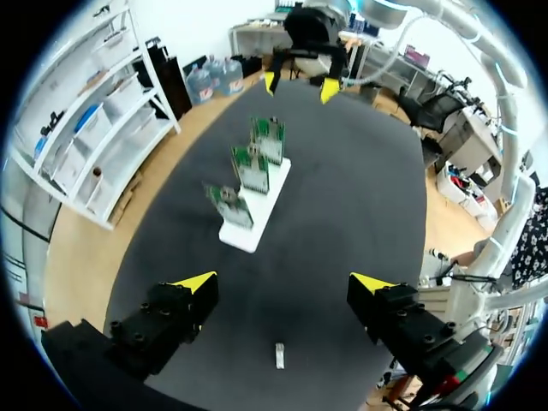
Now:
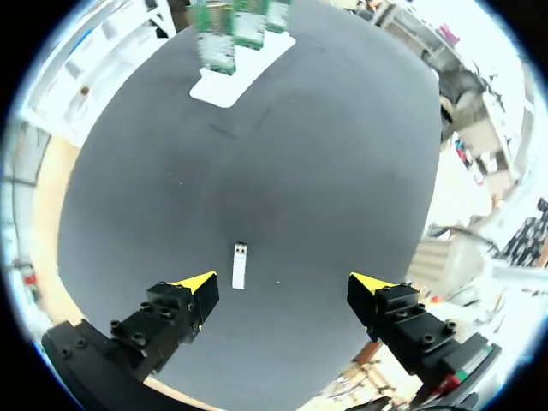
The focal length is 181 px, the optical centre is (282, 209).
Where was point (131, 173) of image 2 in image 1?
hidden
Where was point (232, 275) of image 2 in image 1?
[275, 361]
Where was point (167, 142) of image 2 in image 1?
hidden
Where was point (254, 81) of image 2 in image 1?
[267, 223]
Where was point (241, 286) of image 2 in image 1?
[282, 366]
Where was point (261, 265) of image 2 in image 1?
[294, 353]
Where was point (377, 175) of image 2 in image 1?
hidden
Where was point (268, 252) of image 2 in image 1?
[297, 345]
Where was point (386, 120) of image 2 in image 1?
[374, 226]
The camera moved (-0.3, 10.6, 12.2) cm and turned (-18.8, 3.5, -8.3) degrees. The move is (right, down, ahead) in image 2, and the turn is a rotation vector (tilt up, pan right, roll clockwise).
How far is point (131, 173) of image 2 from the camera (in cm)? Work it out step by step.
In image 1: hidden, so can't triangulate
Estimated depth ~ 19.7 cm
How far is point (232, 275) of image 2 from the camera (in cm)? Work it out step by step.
In image 1: (275, 361)
Lens distortion: too large to triangulate
Estimated depth ~ 20.8 cm
